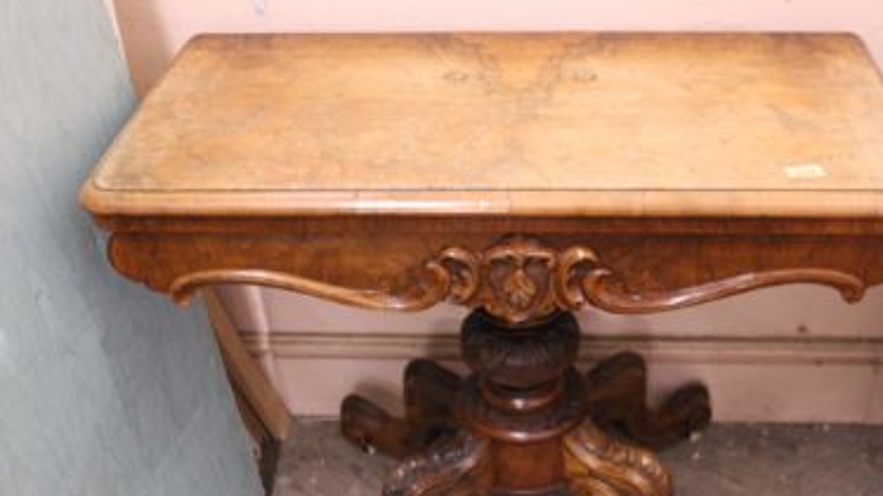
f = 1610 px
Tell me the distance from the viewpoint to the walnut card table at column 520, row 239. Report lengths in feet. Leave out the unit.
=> 5.4
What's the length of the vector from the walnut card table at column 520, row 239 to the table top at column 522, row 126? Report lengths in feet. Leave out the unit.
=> 0.5
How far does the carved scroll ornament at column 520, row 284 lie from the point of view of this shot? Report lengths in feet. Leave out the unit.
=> 5.5
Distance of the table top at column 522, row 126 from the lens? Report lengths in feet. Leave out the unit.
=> 5.7
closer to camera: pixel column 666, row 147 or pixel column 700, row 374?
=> pixel column 666, row 147
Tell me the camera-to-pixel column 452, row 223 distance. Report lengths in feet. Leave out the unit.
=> 5.4
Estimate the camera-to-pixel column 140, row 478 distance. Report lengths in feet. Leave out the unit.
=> 6.4
